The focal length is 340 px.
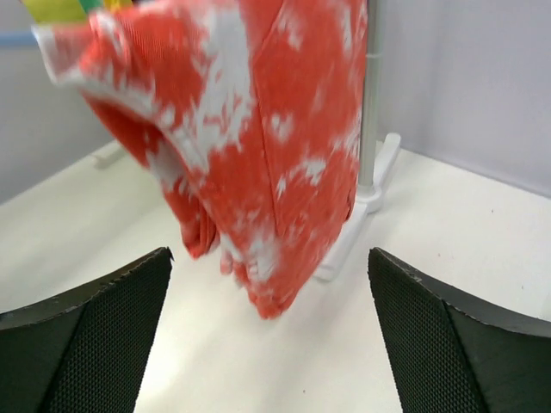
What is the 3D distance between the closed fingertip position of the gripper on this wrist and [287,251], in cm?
15.1

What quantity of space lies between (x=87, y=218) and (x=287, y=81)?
53.5cm

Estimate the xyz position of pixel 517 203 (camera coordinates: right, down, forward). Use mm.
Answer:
(409, -10, 562)

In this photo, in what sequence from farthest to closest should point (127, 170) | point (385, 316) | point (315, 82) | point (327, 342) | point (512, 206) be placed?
1. point (127, 170)
2. point (512, 206)
3. point (327, 342)
4. point (315, 82)
5. point (385, 316)

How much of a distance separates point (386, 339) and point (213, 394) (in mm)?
330

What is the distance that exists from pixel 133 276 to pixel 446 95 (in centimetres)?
64.2

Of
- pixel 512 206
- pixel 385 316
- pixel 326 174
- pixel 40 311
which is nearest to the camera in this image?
pixel 40 311

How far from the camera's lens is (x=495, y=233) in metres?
0.52

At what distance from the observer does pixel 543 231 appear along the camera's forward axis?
0.52m

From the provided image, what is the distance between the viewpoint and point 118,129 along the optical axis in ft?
0.54

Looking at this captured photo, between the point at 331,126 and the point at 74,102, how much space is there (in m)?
0.70

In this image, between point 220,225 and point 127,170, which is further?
point 127,170

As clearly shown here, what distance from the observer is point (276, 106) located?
0.725ft

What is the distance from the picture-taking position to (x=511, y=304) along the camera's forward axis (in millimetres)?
440

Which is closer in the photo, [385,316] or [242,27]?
[385,316]

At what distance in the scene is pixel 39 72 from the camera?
0.67m

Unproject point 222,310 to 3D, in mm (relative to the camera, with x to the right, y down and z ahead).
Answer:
(-73, 139, 464)

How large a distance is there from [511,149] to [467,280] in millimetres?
275

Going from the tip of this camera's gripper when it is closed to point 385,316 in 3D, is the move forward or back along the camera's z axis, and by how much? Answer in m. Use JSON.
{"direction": "back", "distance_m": 0.020}

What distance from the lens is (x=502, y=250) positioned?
1.635ft

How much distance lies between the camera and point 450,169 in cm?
63.3

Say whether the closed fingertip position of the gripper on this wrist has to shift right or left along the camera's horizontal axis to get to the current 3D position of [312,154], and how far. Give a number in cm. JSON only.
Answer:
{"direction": "right", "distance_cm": 3.4}

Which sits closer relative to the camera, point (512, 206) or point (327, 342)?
point (327, 342)

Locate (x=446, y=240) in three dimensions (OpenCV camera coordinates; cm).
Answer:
(26.5, 4.8, 51.9)

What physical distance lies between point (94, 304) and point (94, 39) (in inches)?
4.09

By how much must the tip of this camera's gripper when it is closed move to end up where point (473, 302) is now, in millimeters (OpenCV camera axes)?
(56, 5, -60)

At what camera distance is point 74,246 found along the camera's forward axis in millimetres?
565
